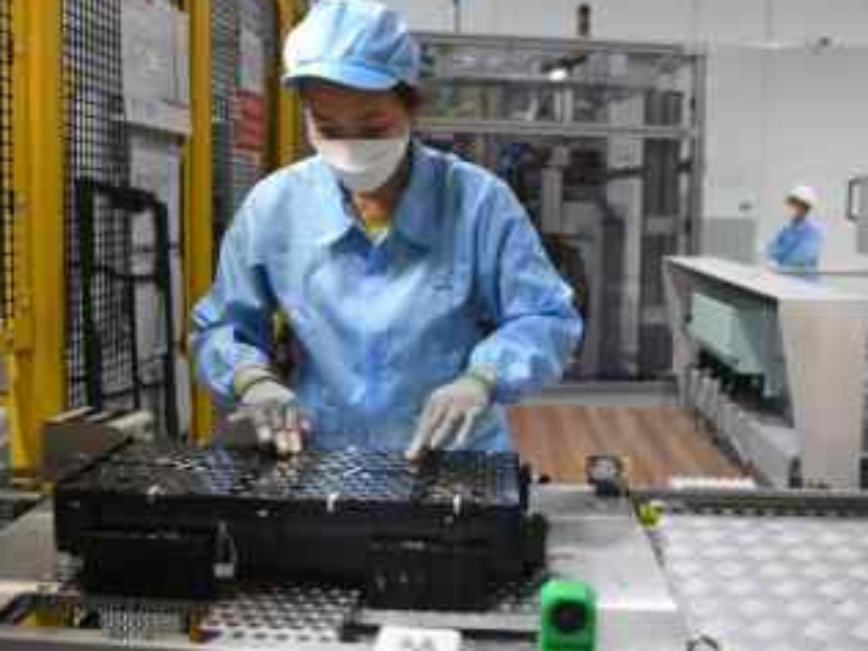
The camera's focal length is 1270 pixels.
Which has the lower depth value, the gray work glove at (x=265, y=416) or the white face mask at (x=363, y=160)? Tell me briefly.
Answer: The gray work glove, by the look of it.
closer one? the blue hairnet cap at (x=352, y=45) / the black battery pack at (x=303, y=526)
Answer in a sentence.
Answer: The black battery pack is in front.
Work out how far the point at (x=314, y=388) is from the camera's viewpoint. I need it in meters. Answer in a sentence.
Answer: It's roughly 2.55 m from the lens.
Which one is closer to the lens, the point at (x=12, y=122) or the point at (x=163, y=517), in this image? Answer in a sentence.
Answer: The point at (x=163, y=517) is closer.
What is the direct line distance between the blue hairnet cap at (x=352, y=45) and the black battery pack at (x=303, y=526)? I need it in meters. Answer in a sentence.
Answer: It comes to 0.98 m.
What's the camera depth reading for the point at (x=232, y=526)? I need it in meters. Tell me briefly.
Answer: Close to 1.63 m.
